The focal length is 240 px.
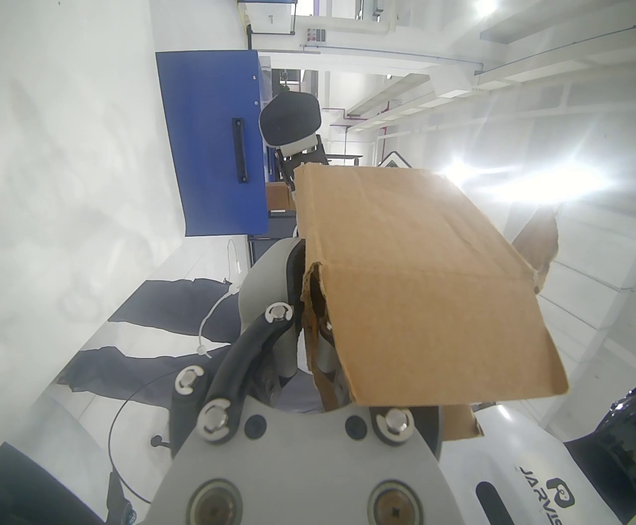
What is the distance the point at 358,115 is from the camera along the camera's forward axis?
281.58 inches

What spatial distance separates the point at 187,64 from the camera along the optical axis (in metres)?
0.458

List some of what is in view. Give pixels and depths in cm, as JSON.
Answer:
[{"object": "carton", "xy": [422, 279], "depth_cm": 8.4}]

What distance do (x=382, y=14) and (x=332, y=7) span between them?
1.039 m

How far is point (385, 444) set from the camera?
5.8 cm

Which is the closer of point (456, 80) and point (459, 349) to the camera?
point (459, 349)

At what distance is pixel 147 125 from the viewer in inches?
14.92

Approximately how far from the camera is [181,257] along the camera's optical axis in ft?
6.254

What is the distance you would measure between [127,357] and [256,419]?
1010 mm

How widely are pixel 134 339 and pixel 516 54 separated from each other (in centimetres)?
664.2

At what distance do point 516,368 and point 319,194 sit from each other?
0.096 meters

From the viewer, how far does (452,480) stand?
0.286 metres

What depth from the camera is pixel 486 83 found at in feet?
13.556

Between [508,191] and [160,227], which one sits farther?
[508,191]

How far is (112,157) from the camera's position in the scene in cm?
29.6

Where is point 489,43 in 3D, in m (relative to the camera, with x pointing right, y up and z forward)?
(3.395, 4.120, 4.036)

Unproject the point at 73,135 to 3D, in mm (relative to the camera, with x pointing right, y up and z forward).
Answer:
(-252, 135, 234)

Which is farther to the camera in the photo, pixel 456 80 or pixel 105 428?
pixel 456 80
